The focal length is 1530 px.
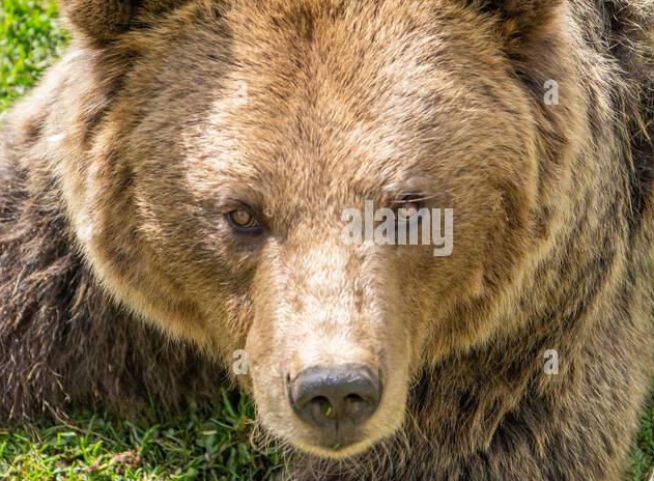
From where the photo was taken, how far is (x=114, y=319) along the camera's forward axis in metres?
5.55

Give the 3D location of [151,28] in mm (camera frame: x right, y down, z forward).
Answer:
(-512, -621, 4517)

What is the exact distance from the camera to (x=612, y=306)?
17.2 ft

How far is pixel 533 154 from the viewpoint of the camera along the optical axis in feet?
14.7

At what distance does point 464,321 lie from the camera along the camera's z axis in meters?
4.63

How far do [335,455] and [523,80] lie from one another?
1257 mm

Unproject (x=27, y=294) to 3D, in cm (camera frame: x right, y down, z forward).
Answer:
(-108, 20, 554)

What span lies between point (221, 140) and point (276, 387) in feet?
2.30

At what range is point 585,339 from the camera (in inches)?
200

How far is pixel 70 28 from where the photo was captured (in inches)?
181

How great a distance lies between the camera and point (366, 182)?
4.14 metres

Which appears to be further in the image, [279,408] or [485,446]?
[485,446]

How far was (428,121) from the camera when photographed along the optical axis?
426 cm

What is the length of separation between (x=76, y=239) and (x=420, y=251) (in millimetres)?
1610

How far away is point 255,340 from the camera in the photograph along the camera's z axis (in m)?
4.25

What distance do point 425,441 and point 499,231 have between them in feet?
2.67

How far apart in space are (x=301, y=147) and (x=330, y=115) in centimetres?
13

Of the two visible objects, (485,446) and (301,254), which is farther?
(485,446)

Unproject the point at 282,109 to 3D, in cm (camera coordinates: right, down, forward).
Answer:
(-12, -36, 423)

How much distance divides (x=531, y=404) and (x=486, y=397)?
0.18 m
